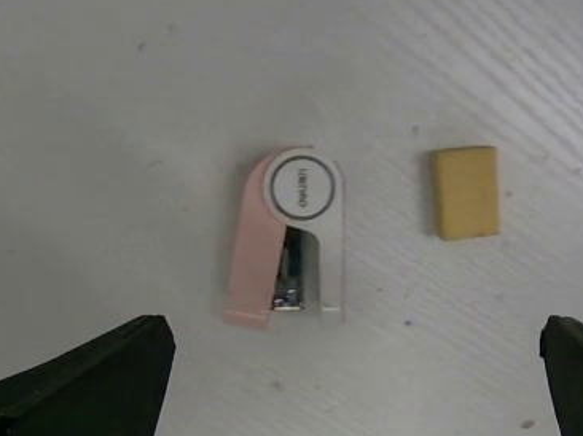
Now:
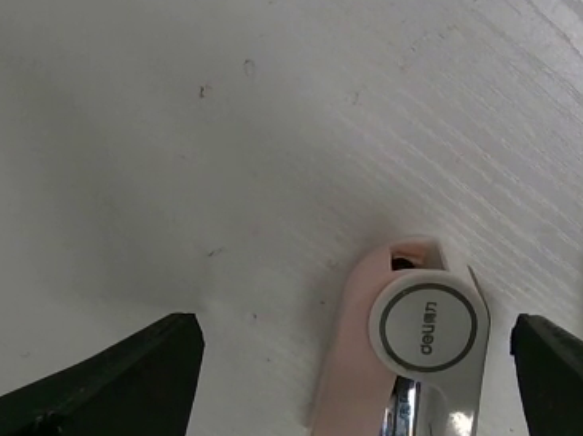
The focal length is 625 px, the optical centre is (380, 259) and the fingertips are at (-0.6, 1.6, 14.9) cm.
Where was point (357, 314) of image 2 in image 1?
[254, 183]
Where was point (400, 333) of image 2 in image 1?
[284, 193]
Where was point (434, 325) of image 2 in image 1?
[306, 185]
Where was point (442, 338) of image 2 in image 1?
[312, 194]
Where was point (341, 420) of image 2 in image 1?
[249, 269]
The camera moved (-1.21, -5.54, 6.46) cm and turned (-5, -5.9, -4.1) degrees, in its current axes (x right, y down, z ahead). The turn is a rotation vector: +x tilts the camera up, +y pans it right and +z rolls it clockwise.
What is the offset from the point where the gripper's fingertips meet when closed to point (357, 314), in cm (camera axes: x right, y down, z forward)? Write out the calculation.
Match in image 1: (254, 183)
Lens distortion: small
Without the rotation = (254, 183) rotated by (5, 5.9, 4.1) degrees = (326, 122)
Shift in y = 122 - 314 = -192 px
Pixels from centre = 122 - 259 = -137 px
Depth = (focal length · move down - pixels from centre · move ahead) / shift = (625 · (-5.54) - (-137) · 6.46) / (-192) = (-3462.5 - (-885.02)) / (-192) = -2577.48 / (-192) = 13.4 cm
Right of the camera = (x - centre x) · depth / focal length = (357 - 380) · 13.4 / 625 = -0.5 cm
Down from the camera = (y - centre y) · depth / focal length = (314 - 259) · 13.4 / 625 = 1.2 cm
From the fingertips = (right, down, depth) - fingertips = (-0.5, 1.2, 13.4) - (-0.6, 1.6, 14.9) = (0.1, -0.4, -1.5) cm
If I closed now, would that point be between the fingertips? maybe
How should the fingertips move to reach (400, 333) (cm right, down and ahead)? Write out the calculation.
Match in image 1: (284, 193)
Lens distortion: small
Without the rotation = (284, 193) rotated by (5, 5.9, 4.1) degrees = (355, 134)
Shift in y = 134 - 333 = -199 px
Pixels from centre = 134 - 259 = -125 px
Depth = (focal length · move down - pixels from centre · move ahead) / shift = (625 · (-5.54) - (-125) · 6.46) / (-199) = (-3462.5 - (-807.5)) / (-199) = -2655 / (-199) = 13.3 cm
Right of the camera = (x - centre x) · depth / focal length = (400 - 380) · 13.3 / 625 = 0.4 cm
Down from the camera = (y - centre y) · depth / focal length = (333 - 259) · 13.3 / 625 = 1.6 cm
From the fingertips = (right, down, depth) - fingertips = (0.4, 1.6, 13.3) - (-0.6, 1.6, 14.9) = (1.0, 0.0, -1.6) cm
If I closed now, would that point be between the fingertips? maybe
